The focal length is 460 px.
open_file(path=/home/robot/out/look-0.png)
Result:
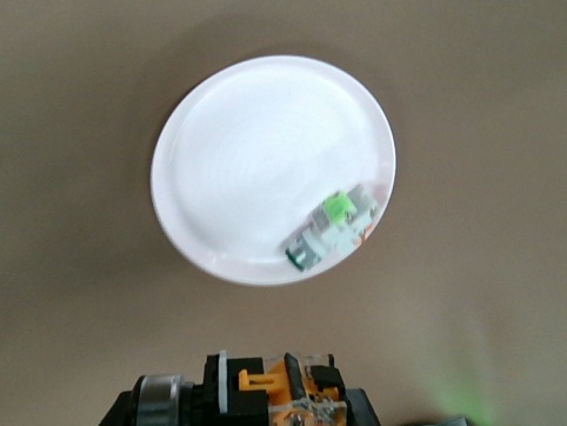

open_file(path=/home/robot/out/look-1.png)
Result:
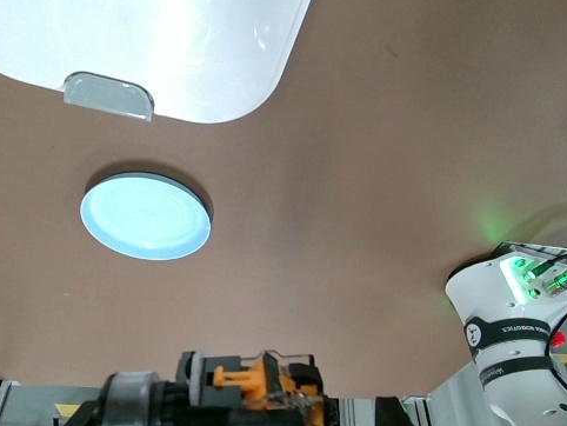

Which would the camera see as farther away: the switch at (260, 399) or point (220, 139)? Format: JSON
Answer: {"result": "point (220, 139)"}
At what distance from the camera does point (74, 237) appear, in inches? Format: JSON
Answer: {"result_in": 28.0}
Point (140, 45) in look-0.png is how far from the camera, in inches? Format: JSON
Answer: {"result_in": 11.9}
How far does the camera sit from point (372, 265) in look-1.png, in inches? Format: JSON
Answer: {"result_in": 31.1}
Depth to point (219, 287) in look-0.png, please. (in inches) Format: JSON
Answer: {"result_in": 15.9}
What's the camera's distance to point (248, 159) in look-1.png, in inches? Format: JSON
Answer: {"result_in": 23.6}
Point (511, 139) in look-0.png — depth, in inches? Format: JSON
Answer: {"result_in": 15.2}
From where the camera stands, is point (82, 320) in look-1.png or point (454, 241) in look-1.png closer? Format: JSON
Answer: {"result": "point (454, 241) in look-1.png"}
